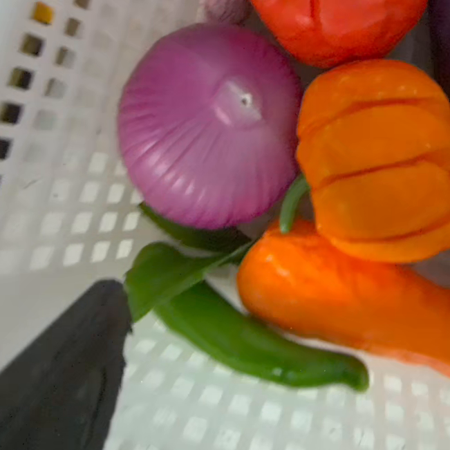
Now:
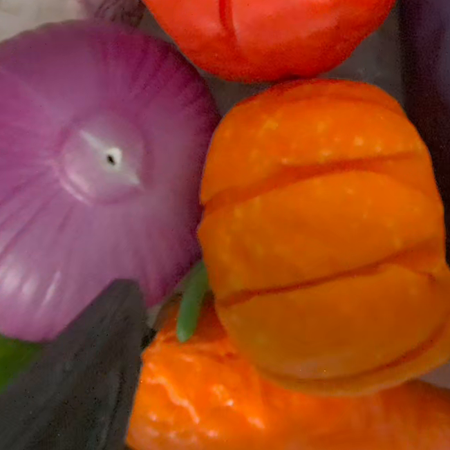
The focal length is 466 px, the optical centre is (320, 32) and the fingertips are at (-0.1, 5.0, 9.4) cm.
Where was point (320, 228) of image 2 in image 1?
[378, 136]
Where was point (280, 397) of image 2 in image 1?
[350, 276]
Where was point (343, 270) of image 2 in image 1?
[394, 162]
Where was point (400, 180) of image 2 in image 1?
[429, 111]
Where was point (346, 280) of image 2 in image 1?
[396, 168]
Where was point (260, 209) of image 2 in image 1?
[341, 125]
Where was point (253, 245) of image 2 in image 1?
[336, 147]
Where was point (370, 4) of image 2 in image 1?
[408, 6]
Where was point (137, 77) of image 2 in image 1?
[254, 56]
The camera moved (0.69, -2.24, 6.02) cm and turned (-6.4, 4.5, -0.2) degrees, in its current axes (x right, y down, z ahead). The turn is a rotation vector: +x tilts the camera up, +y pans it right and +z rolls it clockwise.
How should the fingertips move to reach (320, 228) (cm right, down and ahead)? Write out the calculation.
Match in image 1: (378, 136)
Lens distortion: small
Without the rotation = (378, 136) rotated by (6.4, -4.5, 0.2) degrees = (340, 82)
Parallax in y = 82 - 228 = -146 px
Pixels from centre = 82 - 32 = 50 px
Depth = (focal length * move down - pixels from centre * move ahead) / parallax = (466 * (-2.24) - 50 * 6.02) / (-146) = (-1043.84 - 301) / (-146) = -1344.84 / (-146) = 9.2 cm
Right of the camera ~ 0.0 cm
Down from the camera ~ 3.6 cm
From the fingertips = (right, down, depth) - fingertips = (0.0, 3.6, 9.2) - (-0.1, 5.0, 9.4) = (0.1, -1.4, -0.2) cm
Between the fingers? maybe
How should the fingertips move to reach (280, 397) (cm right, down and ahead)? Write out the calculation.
Match in image 1: (350, 276)
Lens distortion: small
Without the rotation = (350, 276) rotated by (6.4, -4.5, 0.2) degrees = (312, 213)
Parallax in y = 213 - 397 = -184 px
Pixels from centre = 213 - 32 = 181 px
Depth = (focal length * move down - pixels from centre * move ahead) / parallax = (466 * (-2.24) - 181 * 6.02) / (-184) = (-1043.84 - 1089.62) / (-184) = -2133.46 / (-184) = 11.6 cm
Right of the camera ~ -1.0 cm
Down from the camera ~ 8.5 cm
From the fingertips = (right, down, depth) - fingertips = (-1.0, 8.5, 11.6) - (-0.1, 5.0, 9.4) = (-0.9, 3.5, 2.2) cm
Between the fingers? no
